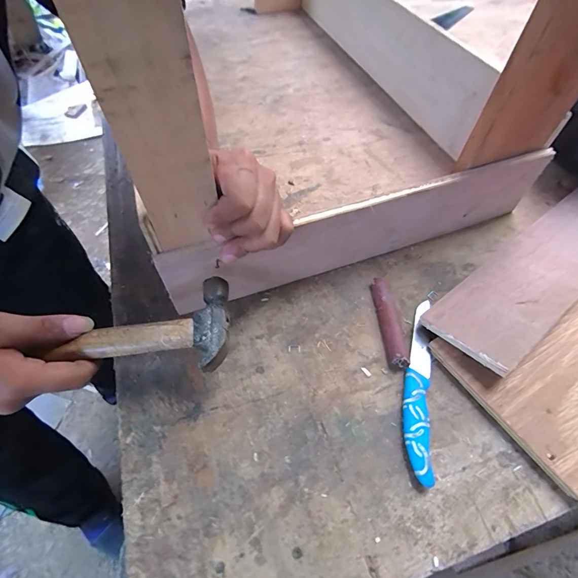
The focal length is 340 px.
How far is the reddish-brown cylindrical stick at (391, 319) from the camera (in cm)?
36.4
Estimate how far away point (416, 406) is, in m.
0.326
